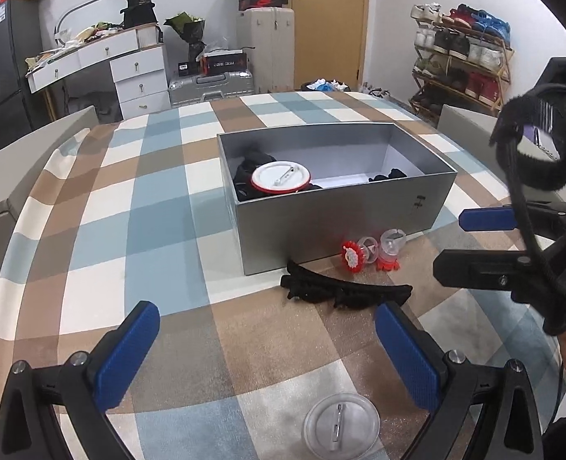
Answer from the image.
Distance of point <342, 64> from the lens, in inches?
About 76.1 in.
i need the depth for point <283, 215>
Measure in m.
0.144 m or so.
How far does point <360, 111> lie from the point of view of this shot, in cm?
It's roughly 43.8 cm from the lens.
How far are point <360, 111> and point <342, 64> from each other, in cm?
Straight line: 202.3 cm.
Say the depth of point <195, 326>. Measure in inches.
Around 5.7 in.
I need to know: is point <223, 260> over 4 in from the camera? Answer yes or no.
Yes.
